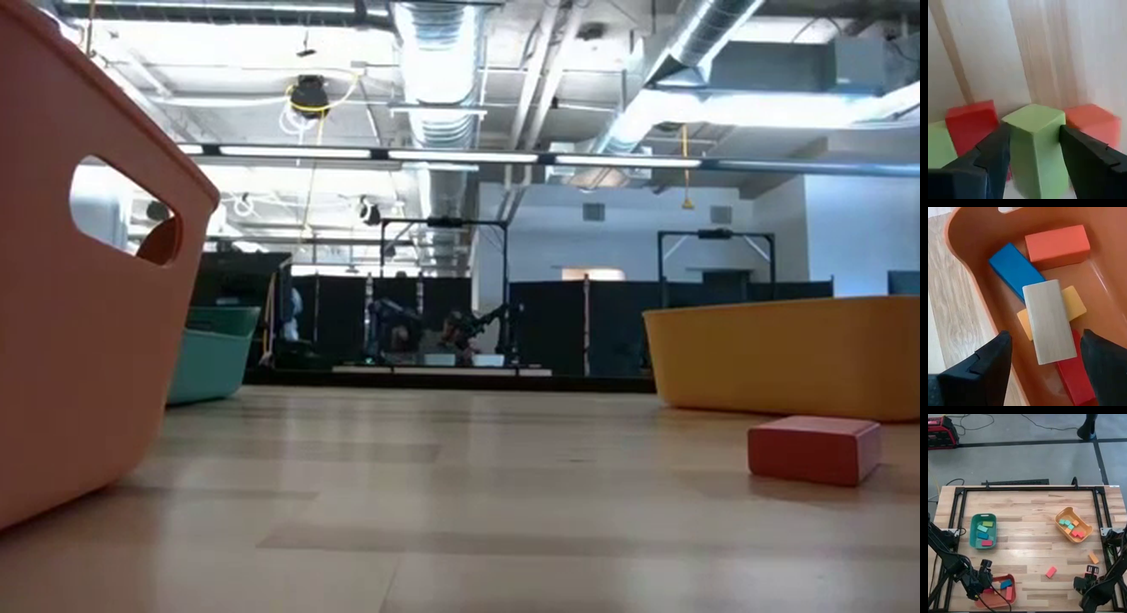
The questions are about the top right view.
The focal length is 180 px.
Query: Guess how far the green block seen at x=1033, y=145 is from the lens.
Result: approximately 92 mm
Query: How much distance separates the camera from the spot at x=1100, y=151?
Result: approximately 70 mm
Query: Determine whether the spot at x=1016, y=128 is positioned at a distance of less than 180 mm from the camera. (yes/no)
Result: yes
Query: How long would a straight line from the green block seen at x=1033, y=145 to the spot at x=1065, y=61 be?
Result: approximately 59 mm
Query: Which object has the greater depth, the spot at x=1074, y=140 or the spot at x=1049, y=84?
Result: the spot at x=1049, y=84
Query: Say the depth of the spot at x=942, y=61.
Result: approximately 103 mm
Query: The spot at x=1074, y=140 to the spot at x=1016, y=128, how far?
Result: approximately 32 mm
